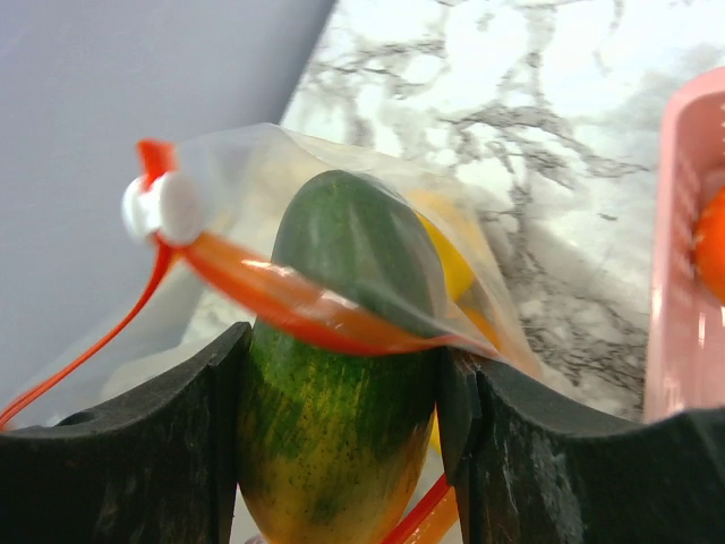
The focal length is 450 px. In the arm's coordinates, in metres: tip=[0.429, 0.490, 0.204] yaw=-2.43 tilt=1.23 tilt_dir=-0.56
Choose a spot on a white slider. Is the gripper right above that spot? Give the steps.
White slider: pixel (170, 210)
Spot straight below the gripper: (529, 353)
Gap right in the picture: about 0.006 m, after correcting for the viewing angle (in raw pixels, the point is left of the landing spot)
Gap up in the picture: about 0.020 m
Picture right, in the arm's axes = (cos(yaw), sin(yaw)) = (cos(-2.43), sin(-2.43)) = (-0.757, -0.653)
Picture up, in the arm's axes = (-sin(yaw), cos(yaw)) = (0.653, -0.757)
Move = gap right * picture right + gap up * picture up = 0.006 * (-0.757, -0.653) + 0.020 * (0.653, -0.757) = (0.009, -0.019) m
Goal = tip + move = (0.429, 0.490) + (0.009, -0.019) = (0.438, 0.471) m
Length of the move = sqrt(0.009^2 + (-0.019)^2) = 0.021 m
Lined up (within 0.02 m)? 0.021 >= 0.02, so no
